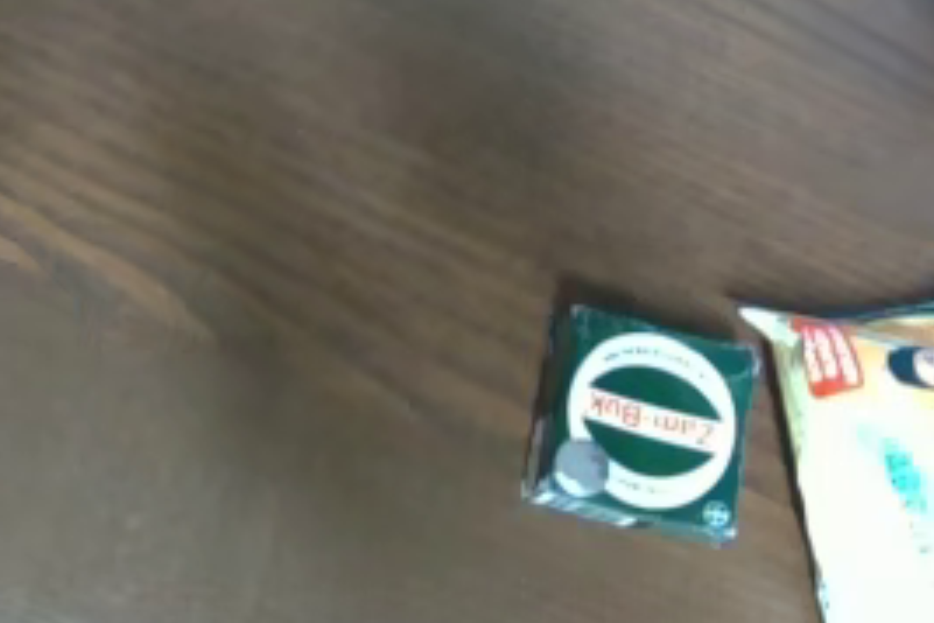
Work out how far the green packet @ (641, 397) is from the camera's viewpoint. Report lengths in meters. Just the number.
0.358
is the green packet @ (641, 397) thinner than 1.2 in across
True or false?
false
